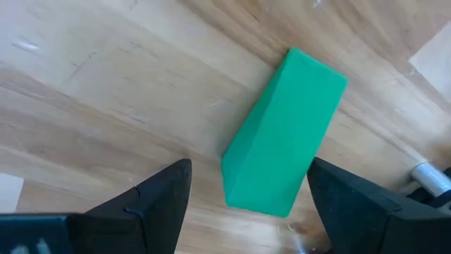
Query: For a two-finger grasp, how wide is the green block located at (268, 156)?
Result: Something like 3.3 cm.
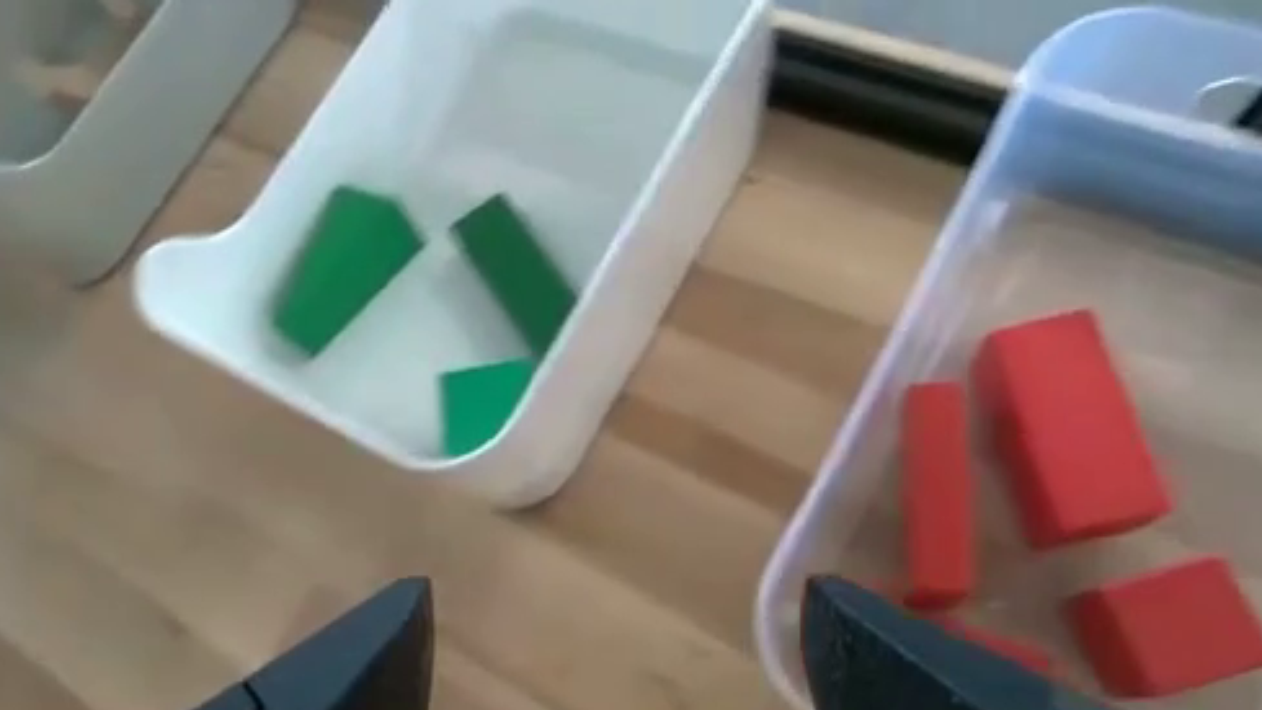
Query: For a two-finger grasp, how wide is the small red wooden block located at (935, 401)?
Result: Something like 1.8 cm.
